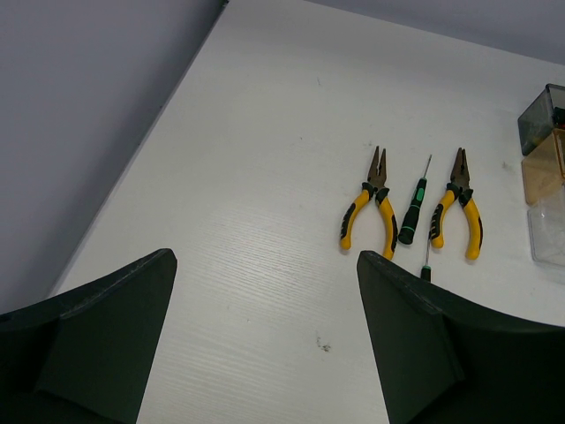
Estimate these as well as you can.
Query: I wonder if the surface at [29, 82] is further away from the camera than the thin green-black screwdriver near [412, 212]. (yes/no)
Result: No
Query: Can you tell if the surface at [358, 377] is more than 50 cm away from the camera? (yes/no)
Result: No
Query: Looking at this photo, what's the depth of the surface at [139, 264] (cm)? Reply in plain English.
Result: The depth of the surface at [139, 264] is 12.1 cm.
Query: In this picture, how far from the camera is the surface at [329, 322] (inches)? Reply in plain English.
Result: From the lens, the surface at [329, 322] is about 14.3 in away.
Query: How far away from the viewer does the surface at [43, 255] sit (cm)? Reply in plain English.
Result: The camera is separated from the surface at [43, 255] by 38.2 cm.
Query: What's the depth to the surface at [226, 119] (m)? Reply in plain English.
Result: In this image, the depth of the surface at [226, 119] is roughly 0.479 m.
